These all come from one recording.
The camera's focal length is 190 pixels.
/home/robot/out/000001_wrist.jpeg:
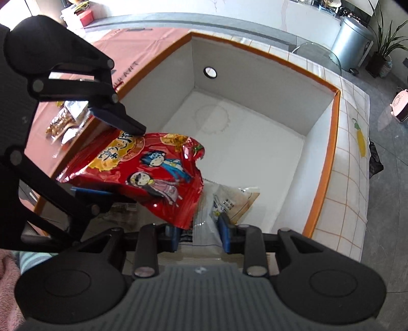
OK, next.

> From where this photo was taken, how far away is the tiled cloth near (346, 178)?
0.25 metres
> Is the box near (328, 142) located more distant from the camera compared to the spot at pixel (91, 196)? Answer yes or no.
yes
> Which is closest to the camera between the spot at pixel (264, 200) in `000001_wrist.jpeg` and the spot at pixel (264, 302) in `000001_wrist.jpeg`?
the spot at pixel (264, 302) in `000001_wrist.jpeg`
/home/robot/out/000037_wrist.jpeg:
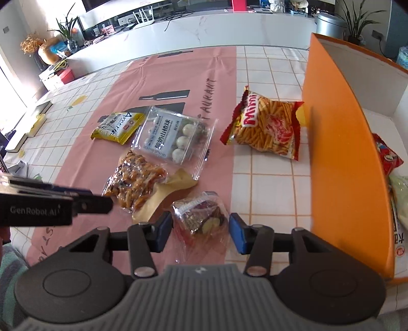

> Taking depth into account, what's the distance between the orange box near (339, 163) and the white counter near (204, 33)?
1.67 metres
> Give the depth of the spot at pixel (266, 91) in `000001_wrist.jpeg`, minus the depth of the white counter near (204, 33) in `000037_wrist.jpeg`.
-1.07 metres
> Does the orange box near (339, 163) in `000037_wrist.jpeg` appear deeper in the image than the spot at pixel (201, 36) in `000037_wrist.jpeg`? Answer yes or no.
no
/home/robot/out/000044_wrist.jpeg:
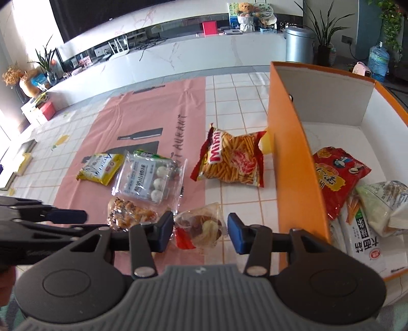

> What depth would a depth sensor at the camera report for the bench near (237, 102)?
0.39 metres
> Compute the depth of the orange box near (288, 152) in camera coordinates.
0.18 metres
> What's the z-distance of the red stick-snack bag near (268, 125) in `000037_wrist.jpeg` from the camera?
0.20 metres
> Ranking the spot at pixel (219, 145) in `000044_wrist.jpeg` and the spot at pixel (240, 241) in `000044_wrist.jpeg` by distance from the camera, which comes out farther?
the spot at pixel (219, 145) in `000044_wrist.jpeg`
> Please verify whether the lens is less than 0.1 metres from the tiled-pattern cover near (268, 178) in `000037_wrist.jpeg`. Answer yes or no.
no
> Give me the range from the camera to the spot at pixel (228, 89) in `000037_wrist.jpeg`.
0.31 metres
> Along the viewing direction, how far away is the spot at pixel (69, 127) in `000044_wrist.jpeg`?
0.47 metres
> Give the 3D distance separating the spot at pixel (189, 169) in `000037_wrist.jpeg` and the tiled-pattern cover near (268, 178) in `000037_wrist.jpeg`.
0.09 metres
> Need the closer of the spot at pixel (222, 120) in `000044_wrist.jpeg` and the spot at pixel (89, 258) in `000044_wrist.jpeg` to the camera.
the spot at pixel (89, 258) in `000044_wrist.jpeg`
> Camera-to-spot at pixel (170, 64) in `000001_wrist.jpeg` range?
0.22 metres
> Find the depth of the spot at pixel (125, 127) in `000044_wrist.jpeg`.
0.39 metres
